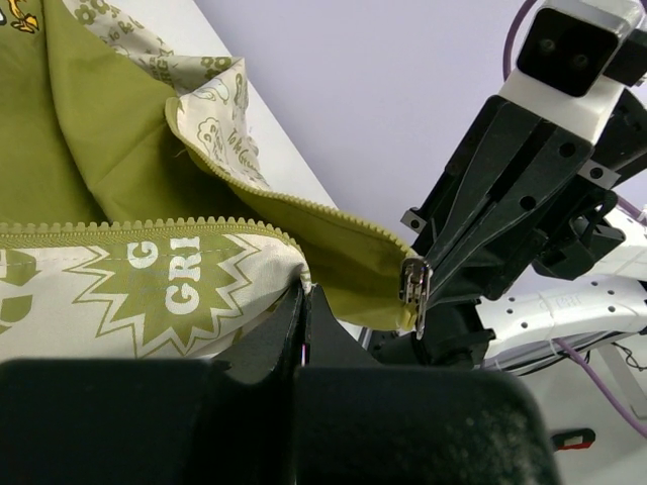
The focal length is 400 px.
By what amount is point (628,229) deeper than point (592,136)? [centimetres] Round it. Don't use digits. fifteen centimetres
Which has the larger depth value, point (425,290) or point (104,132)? point (104,132)
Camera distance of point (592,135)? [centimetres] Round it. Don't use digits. twenty-one centimetres
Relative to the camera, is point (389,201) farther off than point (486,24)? yes
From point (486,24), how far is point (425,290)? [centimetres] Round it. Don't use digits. sixty centimetres
